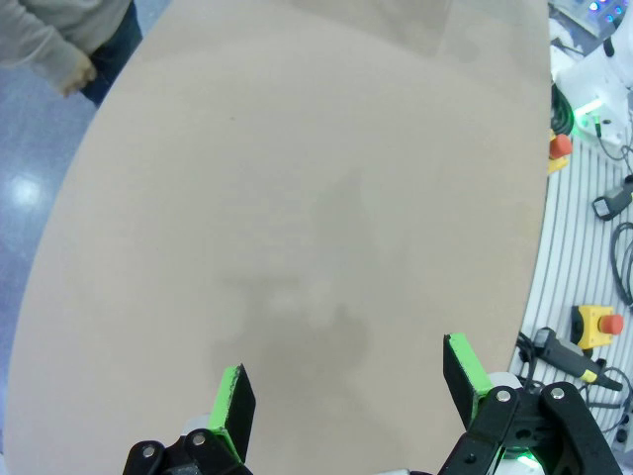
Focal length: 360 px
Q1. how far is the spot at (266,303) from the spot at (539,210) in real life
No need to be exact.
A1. Best guess: 375 millimetres.

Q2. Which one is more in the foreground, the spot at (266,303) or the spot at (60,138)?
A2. Pretty sure it's the spot at (266,303).

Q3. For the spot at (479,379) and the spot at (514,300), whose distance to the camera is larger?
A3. The spot at (514,300), I'd say.

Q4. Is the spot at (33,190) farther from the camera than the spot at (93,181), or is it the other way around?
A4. The more distant is the spot at (33,190).

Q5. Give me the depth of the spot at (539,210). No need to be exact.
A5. It's 424 millimetres away.

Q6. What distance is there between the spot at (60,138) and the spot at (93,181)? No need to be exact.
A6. About 1284 millimetres, straight-line.

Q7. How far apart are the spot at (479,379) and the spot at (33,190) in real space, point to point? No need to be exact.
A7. I'd say 1725 millimetres.

